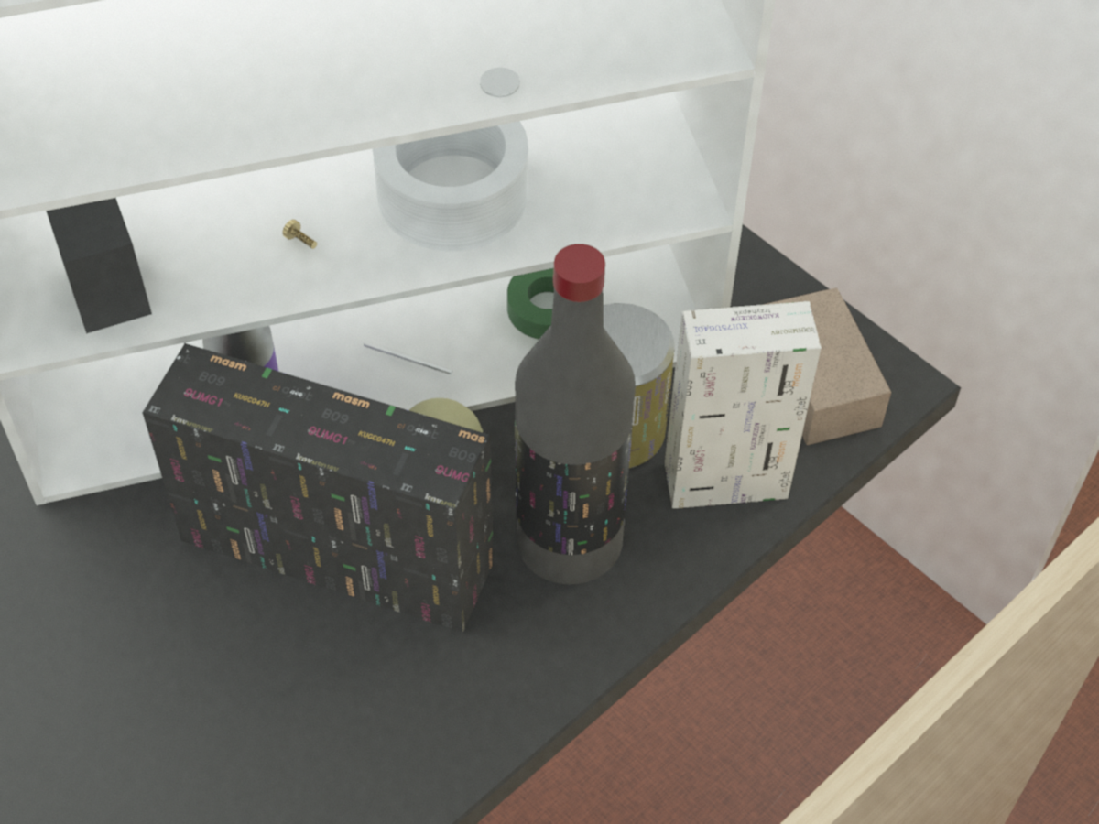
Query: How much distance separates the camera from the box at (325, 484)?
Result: about 110.8 cm
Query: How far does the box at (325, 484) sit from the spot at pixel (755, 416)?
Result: about 29.3 cm
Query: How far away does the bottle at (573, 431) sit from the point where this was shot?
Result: about 107.6 cm
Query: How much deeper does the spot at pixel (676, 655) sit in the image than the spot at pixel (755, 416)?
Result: about 90.9 cm
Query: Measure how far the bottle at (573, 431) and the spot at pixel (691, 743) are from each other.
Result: about 102.8 cm
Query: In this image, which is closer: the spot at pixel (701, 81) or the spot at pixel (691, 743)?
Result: the spot at pixel (701, 81)
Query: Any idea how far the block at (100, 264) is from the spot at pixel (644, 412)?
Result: about 38.3 cm
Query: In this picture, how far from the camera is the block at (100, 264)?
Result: about 111.4 cm
